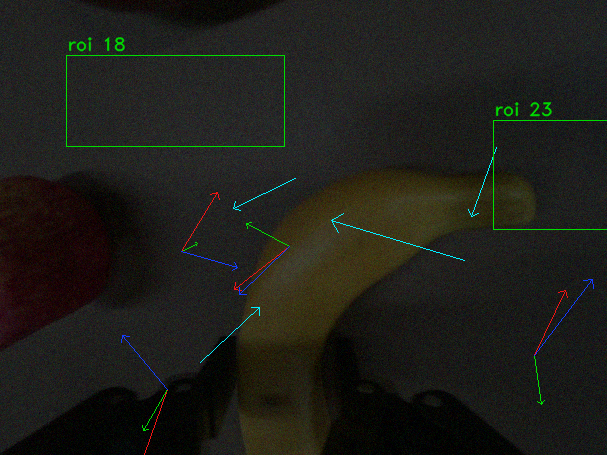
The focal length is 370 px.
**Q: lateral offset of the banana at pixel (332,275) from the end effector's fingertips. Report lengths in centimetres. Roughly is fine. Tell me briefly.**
About 2 cm right.

